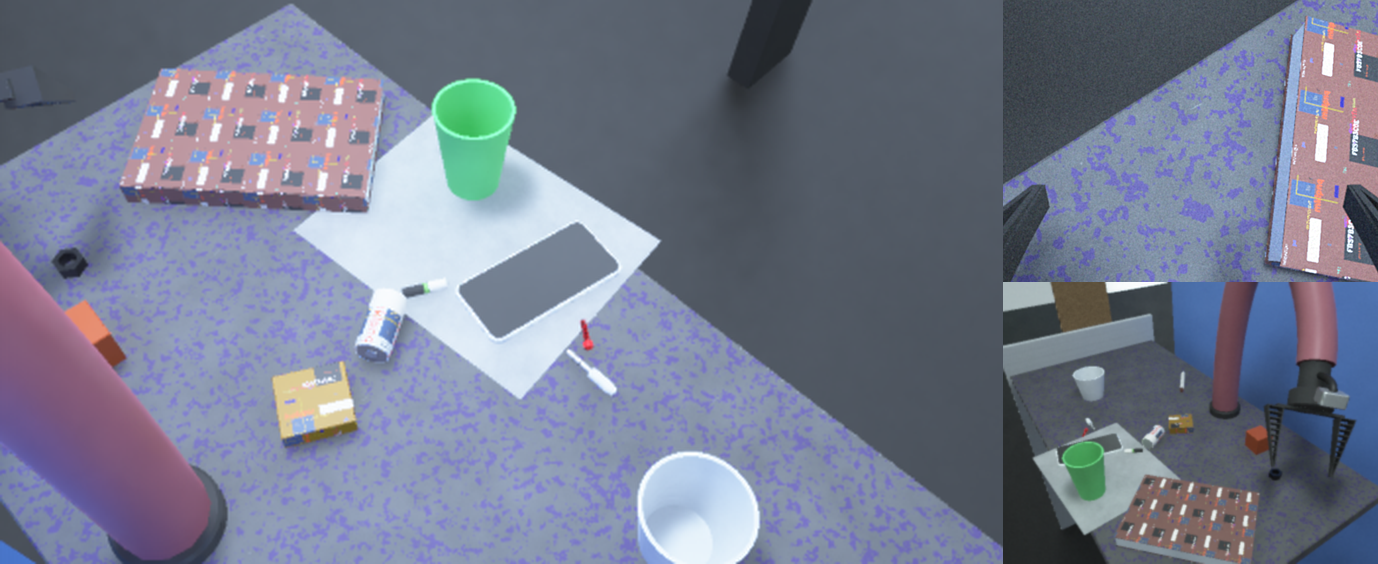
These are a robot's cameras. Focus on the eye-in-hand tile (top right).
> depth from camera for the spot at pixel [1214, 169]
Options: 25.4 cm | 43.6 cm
25.4 cm
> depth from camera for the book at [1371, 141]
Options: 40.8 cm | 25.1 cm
25.1 cm
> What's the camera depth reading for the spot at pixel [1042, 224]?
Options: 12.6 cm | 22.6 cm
22.6 cm
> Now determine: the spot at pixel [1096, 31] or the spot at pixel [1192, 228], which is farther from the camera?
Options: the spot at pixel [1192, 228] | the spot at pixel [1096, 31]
the spot at pixel [1096, 31]
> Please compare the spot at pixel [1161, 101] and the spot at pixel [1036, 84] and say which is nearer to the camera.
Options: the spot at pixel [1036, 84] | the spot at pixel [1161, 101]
the spot at pixel [1161, 101]
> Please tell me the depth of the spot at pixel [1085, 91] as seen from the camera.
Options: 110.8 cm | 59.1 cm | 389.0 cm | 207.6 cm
110.8 cm
